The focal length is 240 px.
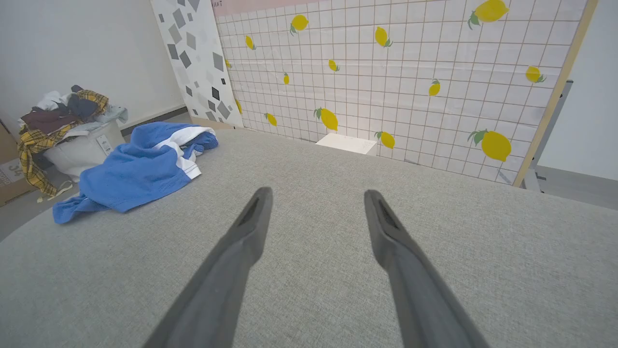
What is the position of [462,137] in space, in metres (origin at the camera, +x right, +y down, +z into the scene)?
(0.484, -0.108, 0.748)

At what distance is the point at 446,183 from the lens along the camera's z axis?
1.078ft

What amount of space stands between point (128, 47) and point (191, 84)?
60.2cm

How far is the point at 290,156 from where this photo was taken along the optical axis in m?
0.432

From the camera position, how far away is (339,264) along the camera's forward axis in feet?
0.752

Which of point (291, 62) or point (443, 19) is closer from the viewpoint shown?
point (443, 19)

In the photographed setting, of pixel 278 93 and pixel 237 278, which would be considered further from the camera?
pixel 278 93

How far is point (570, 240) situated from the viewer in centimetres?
22.9

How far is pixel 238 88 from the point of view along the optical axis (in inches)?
47.75

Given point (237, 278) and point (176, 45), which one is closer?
point (237, 278)

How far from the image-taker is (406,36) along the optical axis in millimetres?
698

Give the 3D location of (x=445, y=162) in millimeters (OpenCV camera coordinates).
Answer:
(468, -33, 815)

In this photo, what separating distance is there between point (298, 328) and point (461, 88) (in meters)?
0.763

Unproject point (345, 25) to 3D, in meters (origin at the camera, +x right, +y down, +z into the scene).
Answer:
(0.121, -0.481, 0.777)

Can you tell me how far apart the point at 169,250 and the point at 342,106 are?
31.52 inches

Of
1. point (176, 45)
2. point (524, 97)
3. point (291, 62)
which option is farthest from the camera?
point (176, 45)

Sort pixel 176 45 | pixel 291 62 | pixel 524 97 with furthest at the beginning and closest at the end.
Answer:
pixel 176 45
pixel 291 62
pixel 524 97

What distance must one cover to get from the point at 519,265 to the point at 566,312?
0.046 m

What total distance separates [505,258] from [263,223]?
0.245 metres

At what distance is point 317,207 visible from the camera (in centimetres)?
30.1

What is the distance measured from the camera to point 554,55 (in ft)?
1.774

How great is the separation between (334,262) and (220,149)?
354mm

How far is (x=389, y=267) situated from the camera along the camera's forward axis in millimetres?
77
